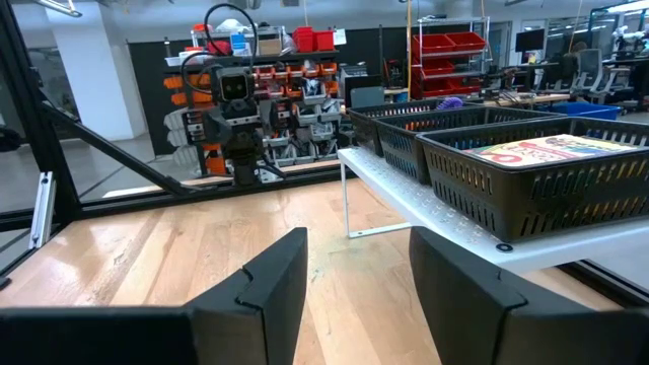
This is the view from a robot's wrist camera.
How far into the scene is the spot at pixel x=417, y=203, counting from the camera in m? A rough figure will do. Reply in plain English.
The camera is 0.3 m from the spot at pixel x=417, y=203.
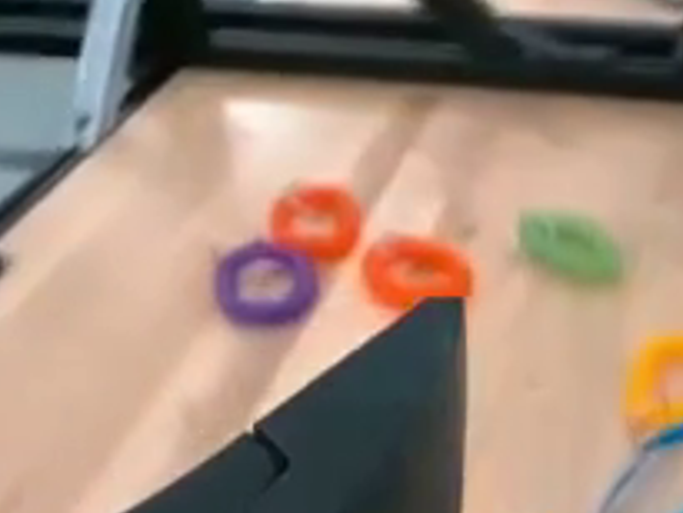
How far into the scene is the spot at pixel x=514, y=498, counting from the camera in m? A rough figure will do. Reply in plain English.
The camera is 0.4 m from the spot at pixel x=514, y=498.
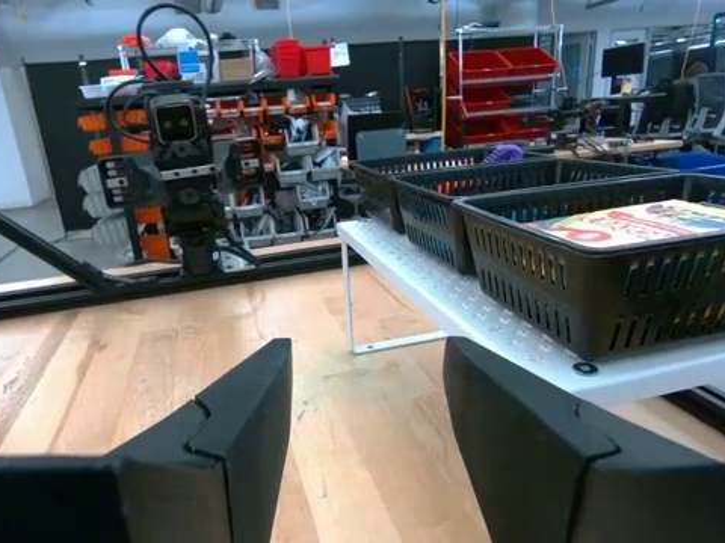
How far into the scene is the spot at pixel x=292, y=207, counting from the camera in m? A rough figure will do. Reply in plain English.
The camera is 2.4 m from the spot at pixel x=292, y=207.
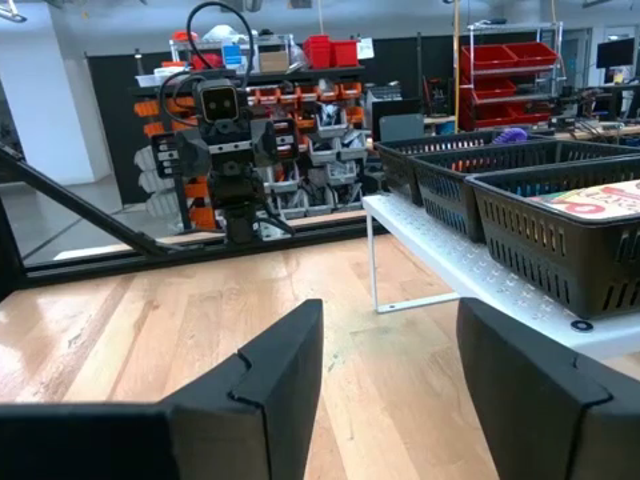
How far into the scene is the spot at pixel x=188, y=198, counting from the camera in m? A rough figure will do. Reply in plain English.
The camera is 2.7 m from the spot at pixel x=188, y=198.
